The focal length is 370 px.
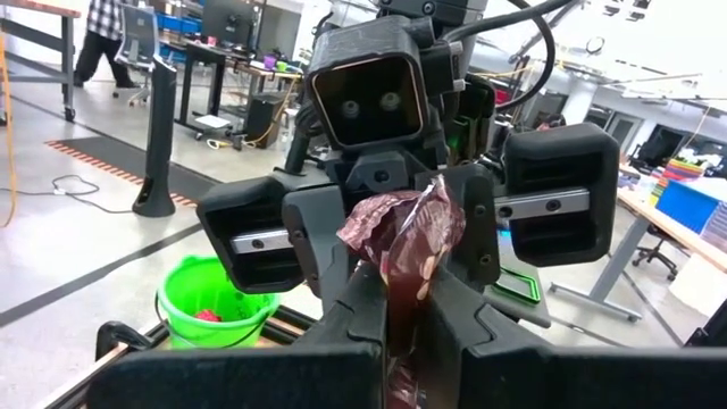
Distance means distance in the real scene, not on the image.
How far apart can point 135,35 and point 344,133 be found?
389.9 cm

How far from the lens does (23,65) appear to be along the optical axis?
329.6cm

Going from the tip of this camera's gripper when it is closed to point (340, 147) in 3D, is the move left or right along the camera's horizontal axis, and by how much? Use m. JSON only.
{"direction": "left", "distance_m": 0.023}

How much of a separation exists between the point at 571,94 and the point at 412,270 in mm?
5279

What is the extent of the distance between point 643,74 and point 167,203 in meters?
5.145

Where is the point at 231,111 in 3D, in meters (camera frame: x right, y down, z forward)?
(-1.689, -1.196, 4.567)

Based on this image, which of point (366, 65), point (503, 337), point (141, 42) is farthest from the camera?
point (141, 42)

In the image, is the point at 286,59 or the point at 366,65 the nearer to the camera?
the point at 366,65

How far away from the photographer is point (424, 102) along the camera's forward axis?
158mm

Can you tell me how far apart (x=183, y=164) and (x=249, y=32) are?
175.5 cm

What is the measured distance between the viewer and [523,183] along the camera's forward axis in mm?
165

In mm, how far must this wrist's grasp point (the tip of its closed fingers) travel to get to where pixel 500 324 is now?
46

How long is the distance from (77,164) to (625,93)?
5641mm

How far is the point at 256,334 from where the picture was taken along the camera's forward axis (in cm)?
52.3

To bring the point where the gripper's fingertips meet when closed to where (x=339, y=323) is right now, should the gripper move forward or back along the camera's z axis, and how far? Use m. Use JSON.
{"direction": "back", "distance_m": 0.043}

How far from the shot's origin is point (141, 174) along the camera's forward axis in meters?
2.931

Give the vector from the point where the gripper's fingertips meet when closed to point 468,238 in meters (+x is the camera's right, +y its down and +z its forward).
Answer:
(0.033, -0.006, 0.047)

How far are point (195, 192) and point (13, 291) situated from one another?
1.416 meters

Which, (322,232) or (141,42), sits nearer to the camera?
(322,232)

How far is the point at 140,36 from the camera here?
10.417 feet

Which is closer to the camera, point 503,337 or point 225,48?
point 503,337

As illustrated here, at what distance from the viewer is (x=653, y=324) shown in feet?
9.954

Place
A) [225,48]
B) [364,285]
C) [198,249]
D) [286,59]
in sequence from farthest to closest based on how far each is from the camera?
1. [286,59]
2. [225,48]
3. [198,249]
4. [364,285]

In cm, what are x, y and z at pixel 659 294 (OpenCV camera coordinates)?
(295.1, 87.6, 367.1)

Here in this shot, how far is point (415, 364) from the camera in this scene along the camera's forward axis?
9.1 cm

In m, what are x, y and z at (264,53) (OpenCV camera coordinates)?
(-1.247, -1.869, 4.447)

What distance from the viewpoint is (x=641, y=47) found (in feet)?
13.732
